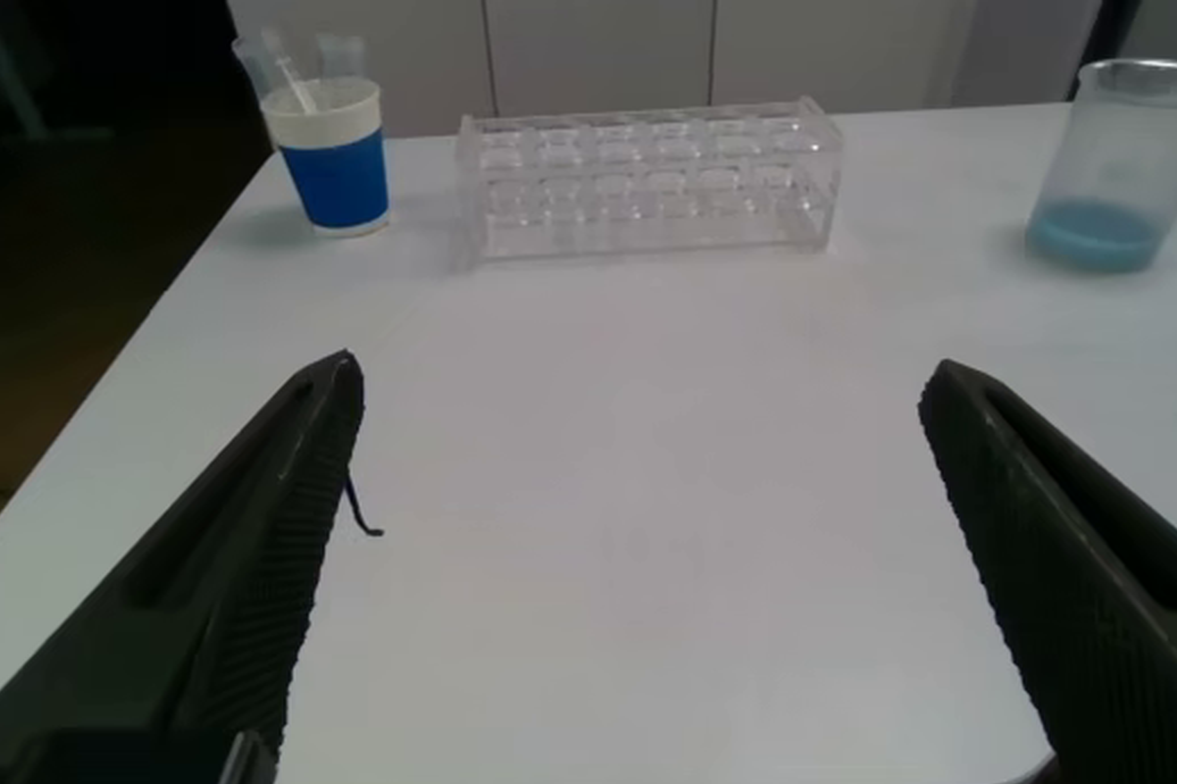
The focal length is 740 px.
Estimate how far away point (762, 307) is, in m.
0.431
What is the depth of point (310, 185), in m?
0.496
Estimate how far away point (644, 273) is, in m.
0.466
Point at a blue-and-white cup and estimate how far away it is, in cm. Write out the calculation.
Pixel: (330, 139)
Edge pixels: (318, 79), (332, 236)
Apparent size = √((332 − 318)² + (236 − 79)²) = 158 px
Real size ≈ 10.6 cm
Depth = focal length × real size / apparent size = 740 × 10.6 / 158 = 49.6 cm
